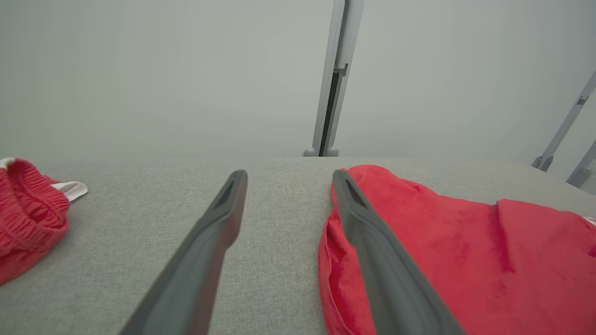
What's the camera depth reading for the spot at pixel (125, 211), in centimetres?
24.9
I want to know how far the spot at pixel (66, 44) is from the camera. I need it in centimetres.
47.6
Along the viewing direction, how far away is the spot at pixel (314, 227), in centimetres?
25.1
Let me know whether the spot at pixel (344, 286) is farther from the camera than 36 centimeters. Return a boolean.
False
